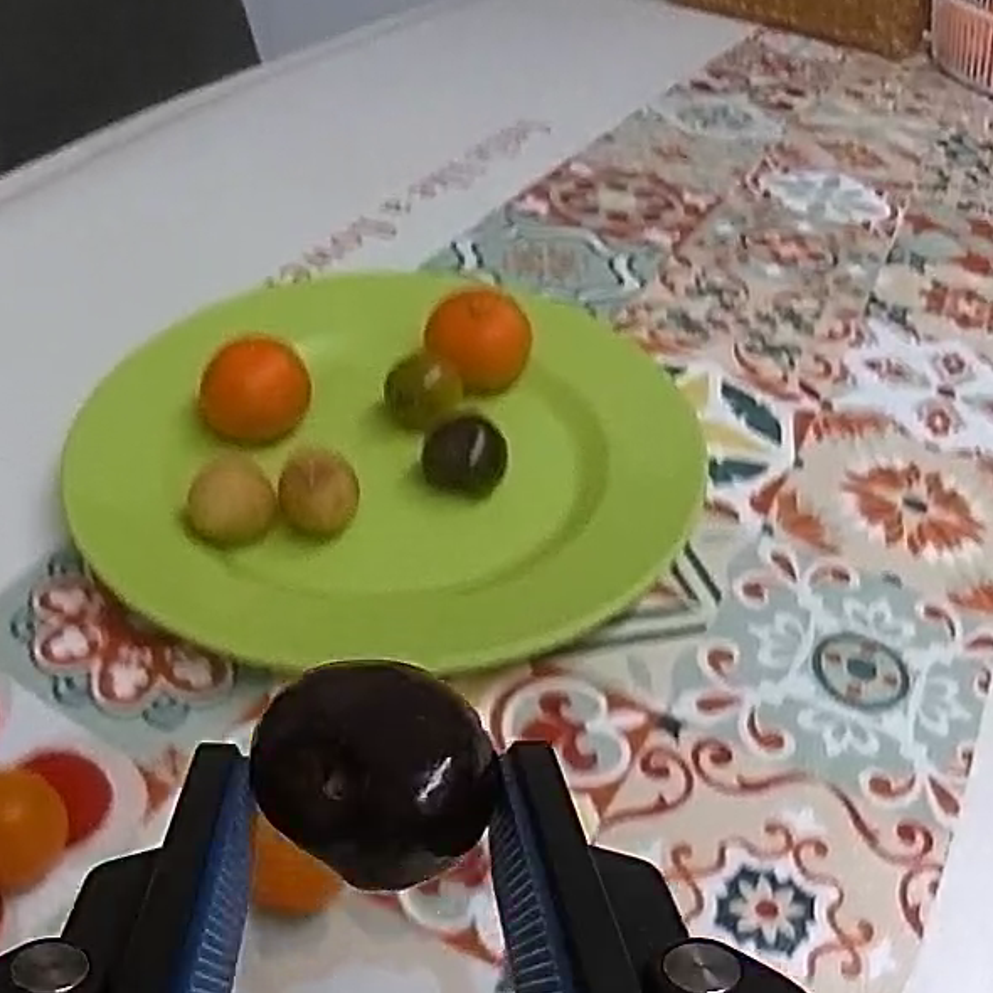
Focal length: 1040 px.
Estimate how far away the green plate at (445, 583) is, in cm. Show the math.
Real size ≈ 21.6 cm
Edges: (61, 472), (706, 472)
Apparent size = 706 - 61 = 645 px
Distance from the camera = focal length × real size / apparent size = 1040 × 21.6 / 645 = 34.8 cm
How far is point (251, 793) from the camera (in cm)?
11.5
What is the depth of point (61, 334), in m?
0.455
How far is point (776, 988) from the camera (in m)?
0.072
